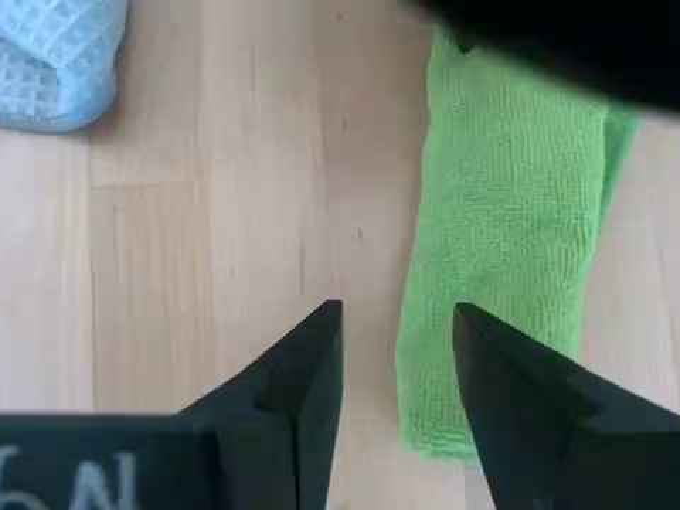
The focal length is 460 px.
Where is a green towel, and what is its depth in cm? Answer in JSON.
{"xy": [529, 140], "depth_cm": 17.5}
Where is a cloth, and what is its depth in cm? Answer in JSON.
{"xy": [16, 72], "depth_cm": 17.2}
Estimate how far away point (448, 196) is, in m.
0.18
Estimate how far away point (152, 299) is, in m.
0.18
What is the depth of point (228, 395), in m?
0.07
